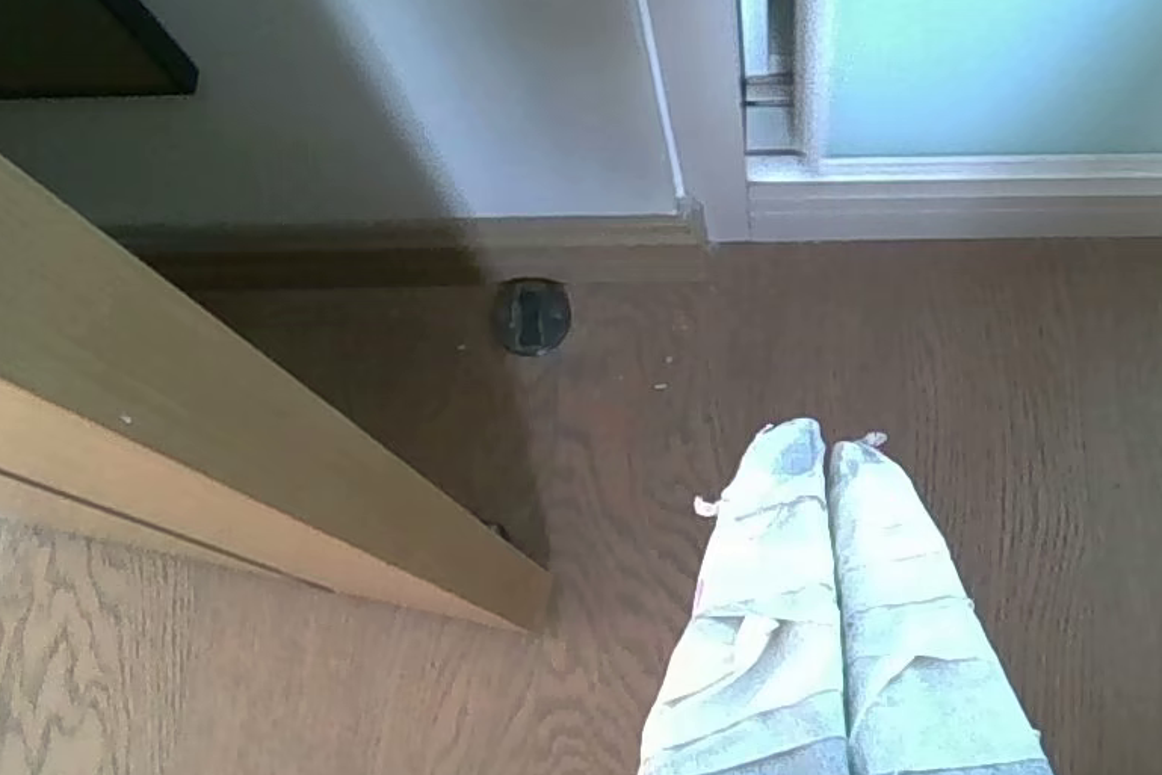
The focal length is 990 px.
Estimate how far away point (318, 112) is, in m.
0.587
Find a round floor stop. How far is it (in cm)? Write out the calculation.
Location: (529, 318)
Edges: (531, 278), (531, 357)
Size in the image = 357 - 278 = 79 px
Actual size ≈ 6.2 cm
Distance from the camera = focal length * actual size / size in the image = 990 * 6.2 / 79 = 77.7 cm
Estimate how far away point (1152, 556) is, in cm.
69.9
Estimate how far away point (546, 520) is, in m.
0.726
